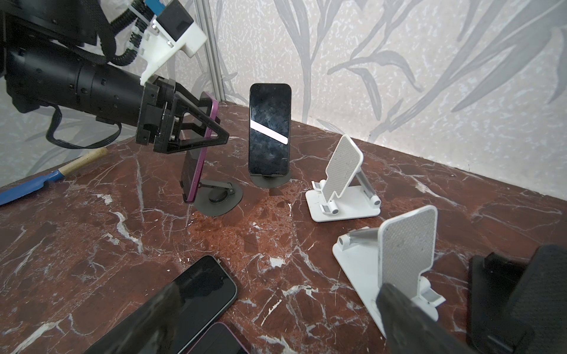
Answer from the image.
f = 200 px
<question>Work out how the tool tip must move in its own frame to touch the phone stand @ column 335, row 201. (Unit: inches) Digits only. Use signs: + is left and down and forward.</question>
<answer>[-3.4, 3.0, 7.7]</answer>
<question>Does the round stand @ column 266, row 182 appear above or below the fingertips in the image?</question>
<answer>above</answer>
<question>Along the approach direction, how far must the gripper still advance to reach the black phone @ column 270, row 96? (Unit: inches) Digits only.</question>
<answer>11.8</answer>
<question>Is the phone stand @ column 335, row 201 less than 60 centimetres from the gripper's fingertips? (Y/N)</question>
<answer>Y</answer>
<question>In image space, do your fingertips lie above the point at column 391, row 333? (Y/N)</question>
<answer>Y</answer>
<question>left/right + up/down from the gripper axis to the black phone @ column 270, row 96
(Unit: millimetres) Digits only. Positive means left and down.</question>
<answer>[14, -52]</answer>
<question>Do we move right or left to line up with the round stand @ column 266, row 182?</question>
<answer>left</answer>
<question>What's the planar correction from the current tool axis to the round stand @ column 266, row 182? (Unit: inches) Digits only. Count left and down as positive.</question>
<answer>[0.9, 3.6]</answer>
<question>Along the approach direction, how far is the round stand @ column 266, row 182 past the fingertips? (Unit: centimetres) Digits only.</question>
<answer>28.1</answer>
